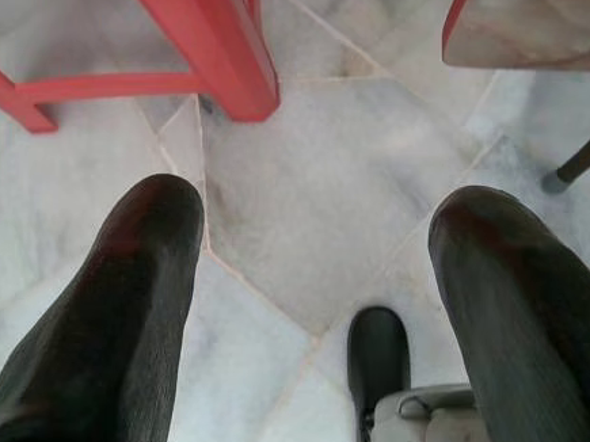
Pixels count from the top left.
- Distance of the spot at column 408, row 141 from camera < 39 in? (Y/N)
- Y
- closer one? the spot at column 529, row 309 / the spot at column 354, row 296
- The spot at column 529, row 309
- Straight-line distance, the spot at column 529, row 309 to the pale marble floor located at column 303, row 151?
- Approx. 24.1 in
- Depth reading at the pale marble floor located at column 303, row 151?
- Approx. 26.7 in
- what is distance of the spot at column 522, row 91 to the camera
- Approx. 26.3 in
